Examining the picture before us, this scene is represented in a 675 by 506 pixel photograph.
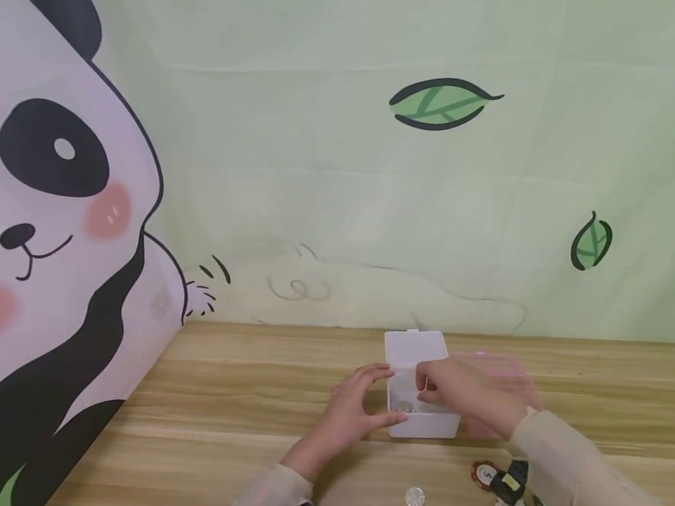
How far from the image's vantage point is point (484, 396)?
39.9 cm

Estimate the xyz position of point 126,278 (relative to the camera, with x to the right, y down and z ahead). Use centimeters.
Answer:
(-31.0, 4.2, 56.0)

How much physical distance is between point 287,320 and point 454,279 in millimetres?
327

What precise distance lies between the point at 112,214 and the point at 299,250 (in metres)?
0.265

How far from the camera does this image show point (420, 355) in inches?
22.36

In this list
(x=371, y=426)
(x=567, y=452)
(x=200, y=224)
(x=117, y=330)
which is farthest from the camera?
(x=200, y=224)

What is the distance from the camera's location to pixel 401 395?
54.8 centimetres

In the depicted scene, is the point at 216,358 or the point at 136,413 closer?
the point at 136,413

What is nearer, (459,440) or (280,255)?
(459,440)

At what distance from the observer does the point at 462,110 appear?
0.456m

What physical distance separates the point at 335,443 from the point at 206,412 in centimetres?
23.3

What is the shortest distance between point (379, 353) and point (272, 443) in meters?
0.232

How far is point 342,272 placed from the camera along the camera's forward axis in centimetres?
63.1

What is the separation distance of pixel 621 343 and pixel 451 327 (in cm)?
31.2

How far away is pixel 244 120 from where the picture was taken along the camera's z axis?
0.484 m

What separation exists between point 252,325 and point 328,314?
15.4 cm

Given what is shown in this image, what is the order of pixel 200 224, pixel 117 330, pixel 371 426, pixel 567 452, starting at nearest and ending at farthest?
pixel 567 452 < pixel 371 426 < pixel 117 330 < pixel 200 224

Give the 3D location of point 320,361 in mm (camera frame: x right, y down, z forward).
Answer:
(-28, 211, 637)

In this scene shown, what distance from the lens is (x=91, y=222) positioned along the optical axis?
46.9 cm

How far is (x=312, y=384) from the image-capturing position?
0.592m

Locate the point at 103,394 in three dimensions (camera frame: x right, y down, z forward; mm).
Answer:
(-322, 218, 526)

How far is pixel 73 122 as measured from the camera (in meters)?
0.433

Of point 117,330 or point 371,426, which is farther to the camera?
point 117,330
